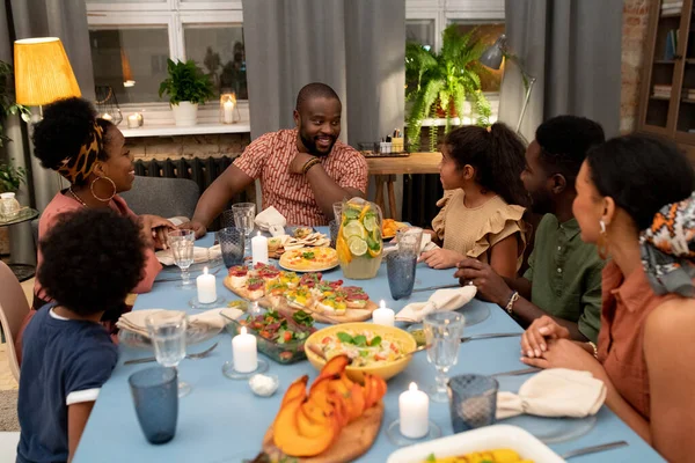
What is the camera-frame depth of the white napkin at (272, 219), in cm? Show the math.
Edges: (260, 211), (284, 234)
Real size parallel to the image plane ≈ 13.0 cm
Size in pixels = √((284 − 260)² + (234 − 211)²) = 33 px
Focal length ≈ 650 px
Distance from the camera = focal length × real size / size in pixels = 650 × 13.0 / 33 = 256.1 cm
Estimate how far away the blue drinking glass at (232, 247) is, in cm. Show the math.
Edges: (228, 226), (236, 265)
Real size parallel to the image plane ≈ 13.1 cm
Size in pixels = √((236 − 228)² + (265 − 226)²) = 40 px
Distance from the camera = focal length × real size / size in pixels = 650 × 13.1 / 40 = 212.9 cm
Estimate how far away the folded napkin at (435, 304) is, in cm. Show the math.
Edges: (395, 316), (476, 289)
Real size parallel to the image plane ≈ 22.0 cm
Size in pixels = √((476 − 395)² + (316 − 289)²) = 85 px
Distance from the camera = focal length × real size / size in pixels = 650 × 22.0 / 85 = 168.2 cm
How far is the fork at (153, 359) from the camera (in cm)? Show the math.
Edges: (124, 364), (217, 346)
Real size parallel to the image plane ≈ 21.7 cm
Size in pixels = √((217 − 124)² + (364 − 346)²) = 95 px
Distance from the camera = focal length × real size / size in pixels = 650 × 21.7 / 95 = 148.5 cm
